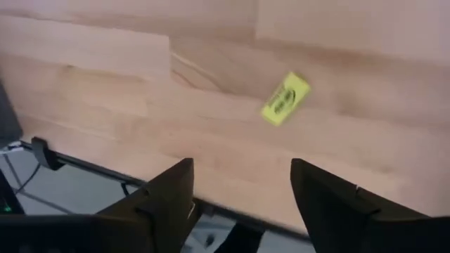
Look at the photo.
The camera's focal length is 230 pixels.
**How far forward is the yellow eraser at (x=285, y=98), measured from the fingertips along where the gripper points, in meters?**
0.095 m

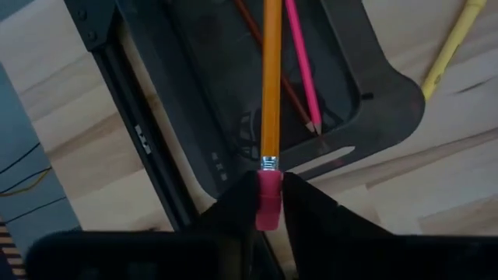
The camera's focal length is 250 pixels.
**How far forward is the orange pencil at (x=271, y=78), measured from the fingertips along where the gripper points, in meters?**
0.009 m

